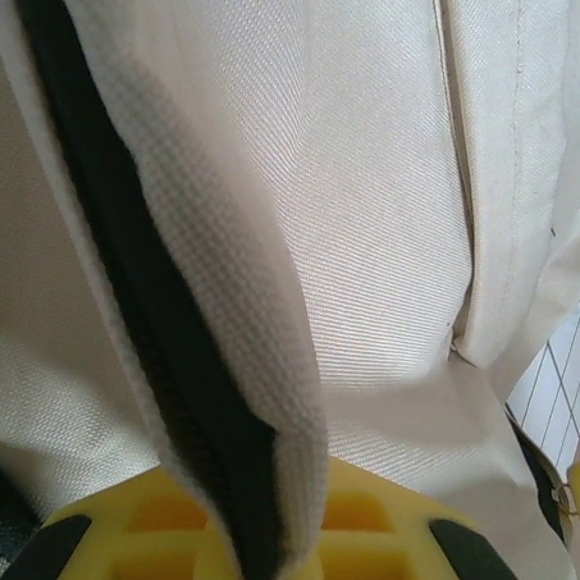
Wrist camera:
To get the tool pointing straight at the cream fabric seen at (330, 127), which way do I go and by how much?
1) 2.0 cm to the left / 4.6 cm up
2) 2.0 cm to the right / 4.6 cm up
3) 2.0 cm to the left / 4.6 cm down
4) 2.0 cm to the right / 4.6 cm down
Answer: 2
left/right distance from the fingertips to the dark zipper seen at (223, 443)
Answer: 0.5 cm to the left
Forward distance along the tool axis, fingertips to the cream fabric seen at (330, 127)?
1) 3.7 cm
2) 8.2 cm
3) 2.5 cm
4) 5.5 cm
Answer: 2
